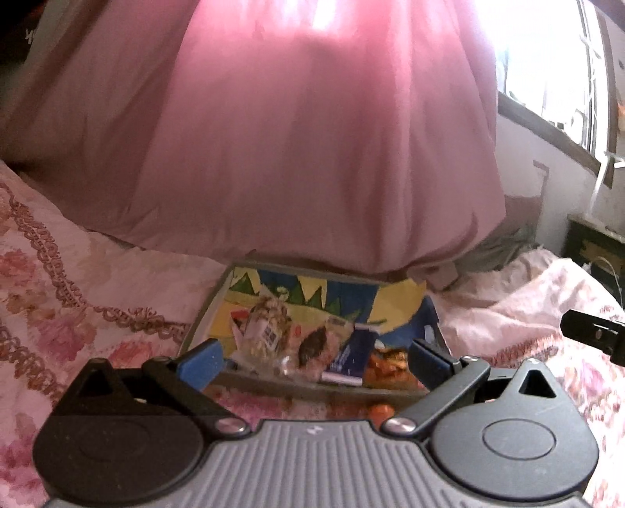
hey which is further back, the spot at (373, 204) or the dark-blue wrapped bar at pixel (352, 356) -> Checking the spot at (373, 204) against the dark-blue wrapped bar at pixel (352, 356), the farther from the camera turns out to be the spot at (373, 204).
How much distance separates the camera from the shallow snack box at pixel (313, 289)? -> Measured from the camera, the shallow snack box at pixel (313, 289) is 52.1 cm away.
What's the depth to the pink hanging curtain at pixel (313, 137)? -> The camera sees the pink hanging curtain at pixel (313, 137) at a depth of 61.7 cm.
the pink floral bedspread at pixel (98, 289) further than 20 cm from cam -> yep
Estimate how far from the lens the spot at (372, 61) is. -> Seen from the camera, the spot at (372, 61) lies at a depth of 49.6 cm.
